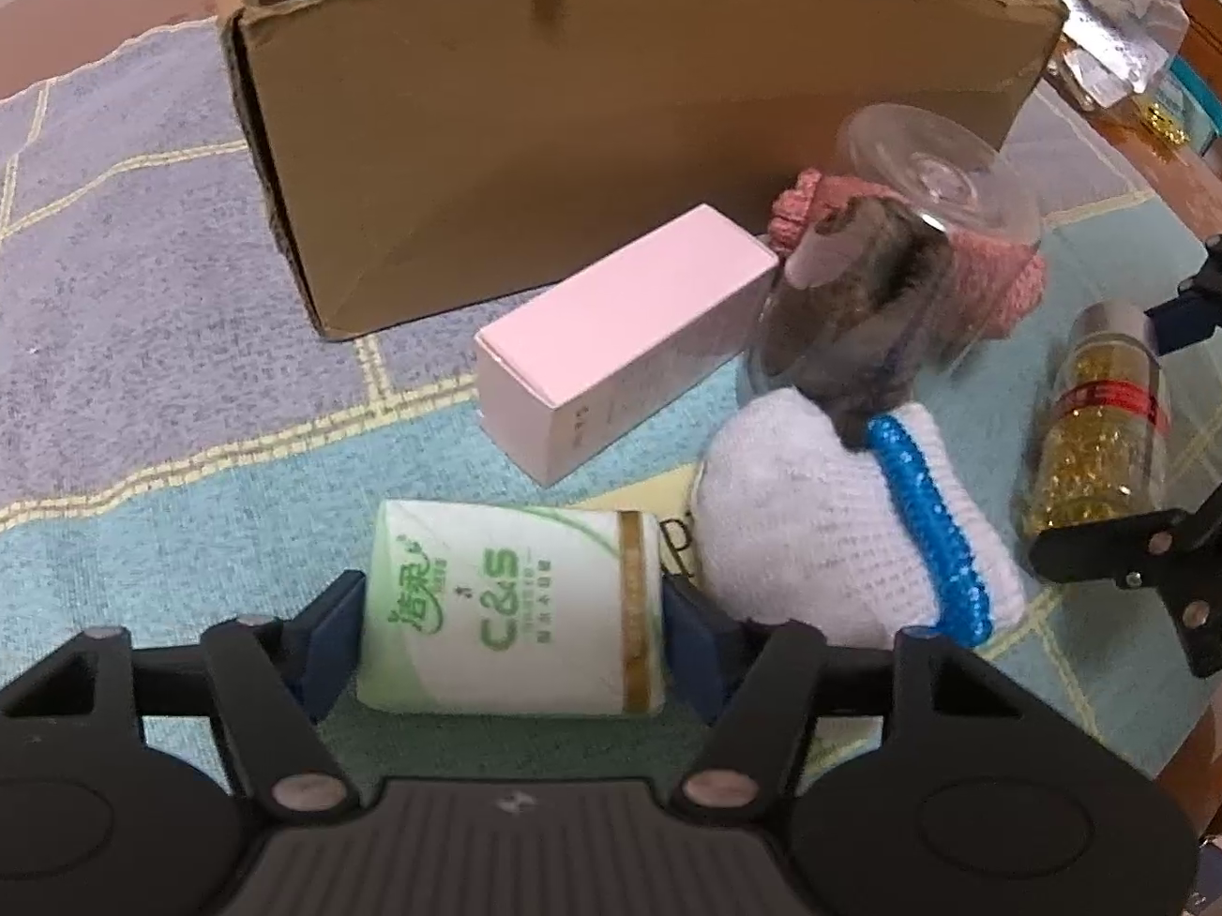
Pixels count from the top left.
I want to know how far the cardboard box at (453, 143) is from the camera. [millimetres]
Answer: It's roughly 155 mm from the lens.
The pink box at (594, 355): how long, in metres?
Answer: That's around 0.088 m.
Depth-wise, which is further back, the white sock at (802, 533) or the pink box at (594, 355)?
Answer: The pink box is the farther one.
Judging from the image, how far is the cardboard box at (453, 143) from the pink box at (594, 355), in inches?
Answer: 2.4 in
